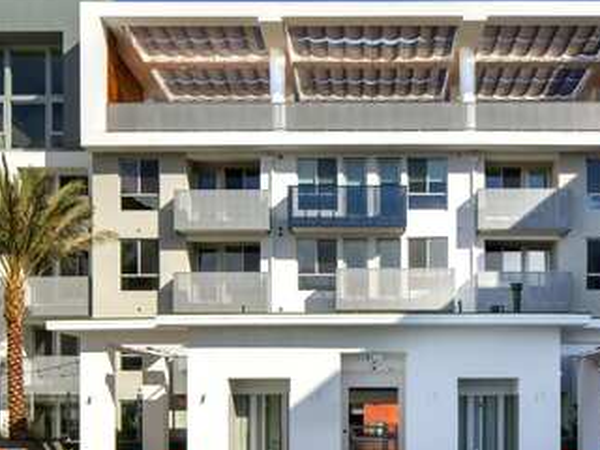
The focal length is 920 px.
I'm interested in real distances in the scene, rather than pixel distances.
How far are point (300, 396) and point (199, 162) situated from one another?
8.40m

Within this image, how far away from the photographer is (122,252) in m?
26.6

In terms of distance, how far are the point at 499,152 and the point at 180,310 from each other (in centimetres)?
966

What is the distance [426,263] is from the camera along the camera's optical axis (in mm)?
25031

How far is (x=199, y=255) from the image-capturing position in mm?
26981

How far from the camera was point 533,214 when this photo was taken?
2445cm

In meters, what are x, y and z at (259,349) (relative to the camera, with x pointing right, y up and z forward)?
(-0.93, -2.87, 21.23)

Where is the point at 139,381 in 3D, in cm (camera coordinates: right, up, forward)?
(-515, -506, 2992)

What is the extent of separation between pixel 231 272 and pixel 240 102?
5.11 m

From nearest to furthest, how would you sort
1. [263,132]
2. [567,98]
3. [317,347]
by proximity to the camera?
[317,347] → [263,132] → [567,98]

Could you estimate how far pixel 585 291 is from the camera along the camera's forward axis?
25.0 m

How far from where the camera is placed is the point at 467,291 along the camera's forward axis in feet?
78.0

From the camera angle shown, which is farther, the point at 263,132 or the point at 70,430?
the point at 70,430

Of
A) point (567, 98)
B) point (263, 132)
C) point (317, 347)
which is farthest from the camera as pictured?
point (567, 98)

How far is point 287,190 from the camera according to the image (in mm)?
25309

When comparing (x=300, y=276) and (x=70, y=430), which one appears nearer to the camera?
(x=300, y=276)

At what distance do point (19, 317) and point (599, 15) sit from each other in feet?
56.8

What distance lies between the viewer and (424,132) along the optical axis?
24.7m

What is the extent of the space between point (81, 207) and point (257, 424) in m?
8.19

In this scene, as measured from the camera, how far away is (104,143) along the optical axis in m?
25.8

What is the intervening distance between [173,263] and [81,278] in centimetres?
370

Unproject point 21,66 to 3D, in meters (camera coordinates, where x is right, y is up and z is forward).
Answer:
(-9.52, 5.40, 32.96)

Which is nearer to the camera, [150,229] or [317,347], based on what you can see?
[317,347]
